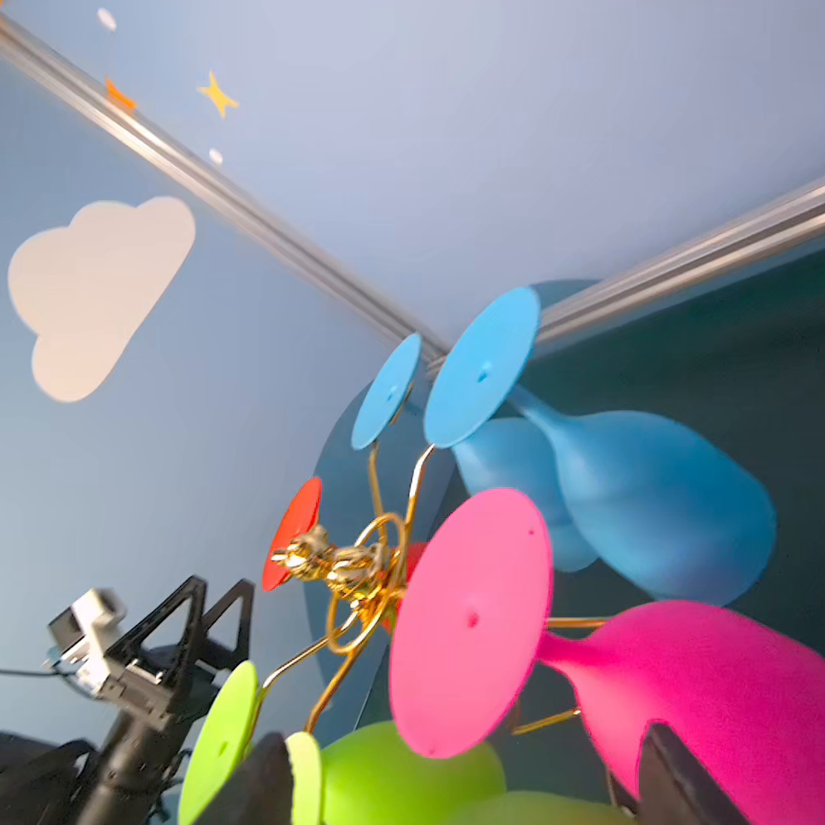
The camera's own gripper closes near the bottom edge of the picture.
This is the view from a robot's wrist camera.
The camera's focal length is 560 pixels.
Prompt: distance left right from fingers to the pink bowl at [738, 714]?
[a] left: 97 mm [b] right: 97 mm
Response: b

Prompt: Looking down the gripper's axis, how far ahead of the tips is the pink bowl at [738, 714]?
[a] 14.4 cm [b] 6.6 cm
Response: b

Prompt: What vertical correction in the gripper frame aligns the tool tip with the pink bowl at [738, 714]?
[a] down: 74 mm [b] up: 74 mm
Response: a

